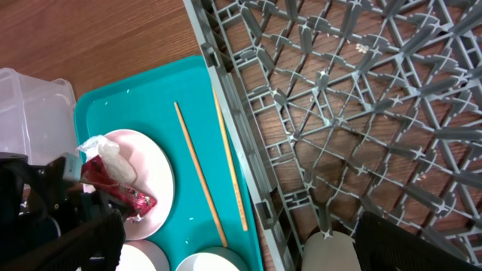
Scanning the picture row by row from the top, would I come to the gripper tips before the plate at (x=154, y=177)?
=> No.
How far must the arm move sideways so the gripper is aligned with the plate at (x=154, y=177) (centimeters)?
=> 14.2cm to the left.
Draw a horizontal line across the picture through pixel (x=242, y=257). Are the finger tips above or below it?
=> Above.
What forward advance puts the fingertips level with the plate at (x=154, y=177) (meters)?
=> 0.269m.
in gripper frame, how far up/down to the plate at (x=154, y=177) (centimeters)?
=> 16.3cm down.
